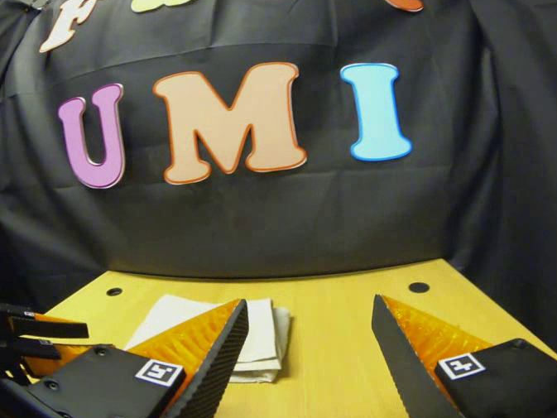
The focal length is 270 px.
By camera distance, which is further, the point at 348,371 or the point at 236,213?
the point at 236,213

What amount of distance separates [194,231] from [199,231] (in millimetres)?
12

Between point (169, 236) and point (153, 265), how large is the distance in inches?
5.55

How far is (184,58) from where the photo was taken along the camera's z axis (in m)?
0.568

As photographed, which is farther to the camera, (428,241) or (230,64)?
(428,241)

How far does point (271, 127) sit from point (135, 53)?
49.0 cm

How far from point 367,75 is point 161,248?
795 millimetres

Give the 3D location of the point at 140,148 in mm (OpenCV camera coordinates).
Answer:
(-374, -174, 626)

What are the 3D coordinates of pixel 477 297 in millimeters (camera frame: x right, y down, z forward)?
(454, 248, 458)

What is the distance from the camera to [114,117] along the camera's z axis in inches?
22.70

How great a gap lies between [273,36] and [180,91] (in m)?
0.298

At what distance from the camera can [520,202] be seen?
1.852ft

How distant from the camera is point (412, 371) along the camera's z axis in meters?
0.080

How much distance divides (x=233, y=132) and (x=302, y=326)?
52.7cm

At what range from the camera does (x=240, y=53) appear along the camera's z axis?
57.4 centimetres

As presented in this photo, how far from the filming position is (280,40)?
57.2cm

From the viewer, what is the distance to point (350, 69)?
1.937 feet

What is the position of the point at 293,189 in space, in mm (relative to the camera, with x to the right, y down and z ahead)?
(37, -56, 658)

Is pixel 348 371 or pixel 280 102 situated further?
pixel 280 102

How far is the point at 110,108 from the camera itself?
22.24 inches

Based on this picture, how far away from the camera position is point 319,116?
24.39 inches
